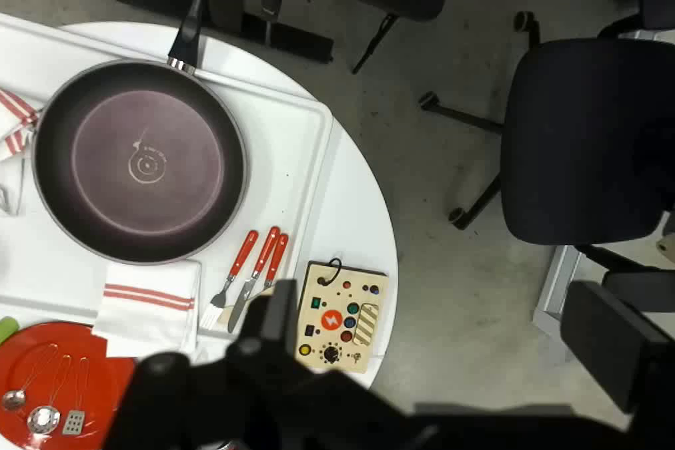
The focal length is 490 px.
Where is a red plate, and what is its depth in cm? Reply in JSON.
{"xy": [17, 354], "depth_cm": 81.2}
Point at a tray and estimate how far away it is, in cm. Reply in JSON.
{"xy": [34, 274], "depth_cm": 80.3}
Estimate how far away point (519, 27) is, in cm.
152.3
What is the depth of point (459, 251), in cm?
166.5
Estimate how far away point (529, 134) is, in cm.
112.2
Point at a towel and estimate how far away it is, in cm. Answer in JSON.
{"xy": [147, 319], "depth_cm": 84.6}
